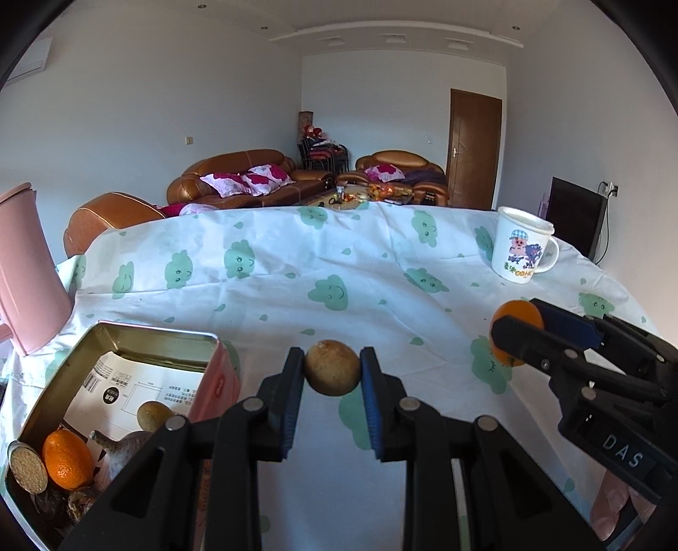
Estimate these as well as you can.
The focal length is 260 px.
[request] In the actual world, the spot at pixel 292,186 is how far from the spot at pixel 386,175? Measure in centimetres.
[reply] About 129 centimetres.
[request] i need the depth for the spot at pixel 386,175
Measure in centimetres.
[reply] About 320 centimetres.
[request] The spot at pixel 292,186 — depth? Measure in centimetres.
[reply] About 285 centimetres.
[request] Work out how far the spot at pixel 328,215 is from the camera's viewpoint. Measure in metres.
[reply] About 0.37 metres.
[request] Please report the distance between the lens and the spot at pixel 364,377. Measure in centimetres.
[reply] About 10 centimetres.
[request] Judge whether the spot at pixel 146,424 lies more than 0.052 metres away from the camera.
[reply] Yes.
